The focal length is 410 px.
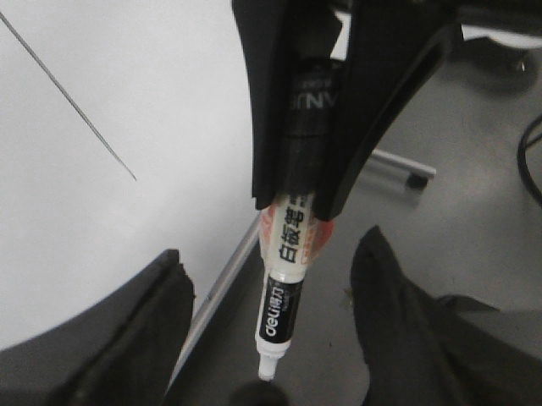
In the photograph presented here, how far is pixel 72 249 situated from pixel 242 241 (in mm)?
165

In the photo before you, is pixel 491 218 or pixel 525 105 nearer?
pixel 491 218

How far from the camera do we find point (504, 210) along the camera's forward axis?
119.7cm

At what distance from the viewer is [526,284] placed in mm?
1081

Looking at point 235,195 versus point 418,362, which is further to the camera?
point 235,195

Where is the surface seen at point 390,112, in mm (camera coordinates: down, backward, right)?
(-20, -119, 34)

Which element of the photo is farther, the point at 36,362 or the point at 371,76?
the point at 371,76

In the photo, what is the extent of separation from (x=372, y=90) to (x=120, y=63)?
0.287m

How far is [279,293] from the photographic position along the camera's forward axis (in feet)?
0.480

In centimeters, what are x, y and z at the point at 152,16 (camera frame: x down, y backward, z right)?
(-14.5, -36.0, -10.2)

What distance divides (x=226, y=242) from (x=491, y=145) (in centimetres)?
117.9

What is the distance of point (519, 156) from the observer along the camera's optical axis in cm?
127.9

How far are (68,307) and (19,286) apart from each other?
0.039m

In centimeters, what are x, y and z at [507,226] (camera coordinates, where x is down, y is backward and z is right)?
(11.7, -117.1, 65.9)

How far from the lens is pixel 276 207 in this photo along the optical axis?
0.138 metres

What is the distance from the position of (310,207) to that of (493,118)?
144.7 centimetres

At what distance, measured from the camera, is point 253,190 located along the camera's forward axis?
5.35 inches

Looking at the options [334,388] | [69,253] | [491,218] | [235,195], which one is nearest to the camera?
[69,253]

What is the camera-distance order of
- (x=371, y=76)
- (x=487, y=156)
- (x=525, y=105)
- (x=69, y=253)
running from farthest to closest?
(x=525, y=105), (x=487, y=156), (x=69, y=253), (x=371, y=76)

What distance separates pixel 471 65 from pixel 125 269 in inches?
59.28

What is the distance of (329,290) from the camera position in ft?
3.727

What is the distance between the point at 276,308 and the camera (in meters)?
0.151

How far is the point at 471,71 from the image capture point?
4.876ft
